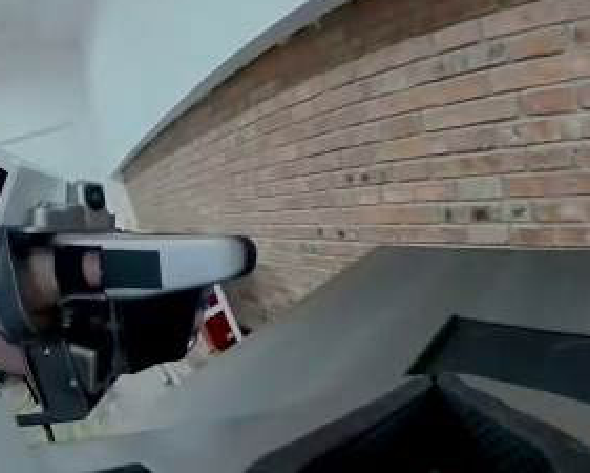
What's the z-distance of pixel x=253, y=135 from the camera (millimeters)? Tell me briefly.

1267 mm or so.

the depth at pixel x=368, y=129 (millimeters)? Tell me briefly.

Approximately 817 mm.

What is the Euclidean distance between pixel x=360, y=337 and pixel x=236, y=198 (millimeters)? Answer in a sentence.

I get 1143 mm.

